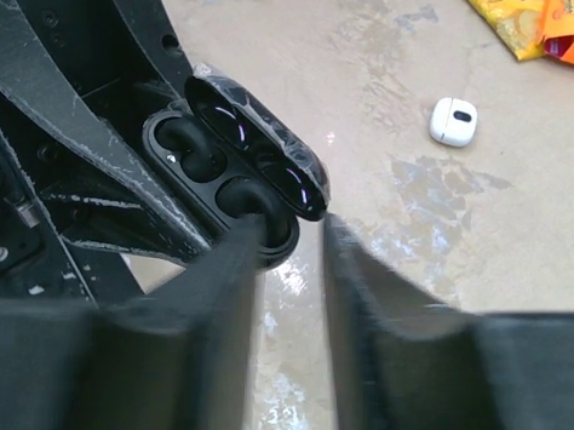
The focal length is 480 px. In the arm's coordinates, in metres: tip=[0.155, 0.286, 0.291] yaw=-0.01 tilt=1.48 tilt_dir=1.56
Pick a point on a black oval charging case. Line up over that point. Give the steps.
Black oval charging case: at (225, 107)
Spot straight below the gripper: (289, 240)
Offset right in the image ≈ -0.020 m
Offset up in the image ≈ 0.037 m
Image right, in the arm's axes = (cos(yaw), sin(yaw)) = (cos(-0.01), sin(-0.01)) = (1.000, -0.010)
Image up, in the arm's axes = (-sin(yaw), cos(yaw)) = (0.010, 1.000)
Move = offset right * image right + offset up * image up = -0.020 * (1.000, -0.010) + 0.037 * (0.010, 1.000) = (-0.020, 0.037) m
New position = tip + move = (0.155, 0.286) + (-0.020, 0.037) = (0.135, 0.323) m
Length of the move = sqrt((-0.020)^2 + 0.037^2) = 0.042 m
Lined up before moving (within 0.02 m)? 0.042 >= 0.02, so no
